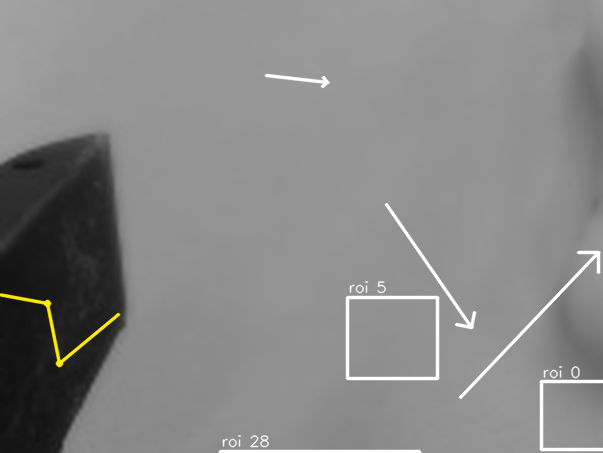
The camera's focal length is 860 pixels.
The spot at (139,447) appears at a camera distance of eight inches.
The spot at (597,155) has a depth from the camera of eight inches.
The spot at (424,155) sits eight inches from the camera.
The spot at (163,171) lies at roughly eight inches from the camera.
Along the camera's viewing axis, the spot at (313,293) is eight inches out.
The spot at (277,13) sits nine inches from the camera.
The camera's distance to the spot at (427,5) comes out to eight inches.
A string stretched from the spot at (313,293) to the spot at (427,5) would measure three inches.
